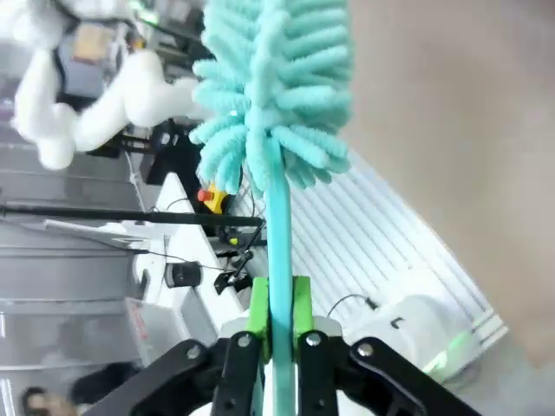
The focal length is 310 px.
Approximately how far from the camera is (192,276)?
0.926 metres

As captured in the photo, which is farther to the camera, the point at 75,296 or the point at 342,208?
the point at 75,296

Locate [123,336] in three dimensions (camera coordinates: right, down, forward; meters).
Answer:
(-1.716, 1.380, 3.023)

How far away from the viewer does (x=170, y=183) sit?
1119 mm

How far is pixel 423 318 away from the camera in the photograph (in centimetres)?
46.4

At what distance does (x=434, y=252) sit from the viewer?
540 millimetres

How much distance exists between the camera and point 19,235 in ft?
9.252

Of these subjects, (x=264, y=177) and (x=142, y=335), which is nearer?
(x=264, y=177)

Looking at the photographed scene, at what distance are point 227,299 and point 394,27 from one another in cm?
76.0

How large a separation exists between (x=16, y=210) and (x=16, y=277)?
10.851 feet

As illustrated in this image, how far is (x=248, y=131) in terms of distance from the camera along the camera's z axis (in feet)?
0.368

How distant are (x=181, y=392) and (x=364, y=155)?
0.485 metres

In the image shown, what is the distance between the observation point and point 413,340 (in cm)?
41.2

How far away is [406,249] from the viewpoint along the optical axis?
58.2 cm

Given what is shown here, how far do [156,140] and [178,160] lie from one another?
0.233 meters

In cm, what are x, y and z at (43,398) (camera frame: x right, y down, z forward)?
(-121.6, 96.5, 108.8)

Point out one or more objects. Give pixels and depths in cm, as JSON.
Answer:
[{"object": "teal duster", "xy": [272, 87], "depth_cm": 10.5}]

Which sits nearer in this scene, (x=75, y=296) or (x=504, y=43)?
(x=504, y=43)
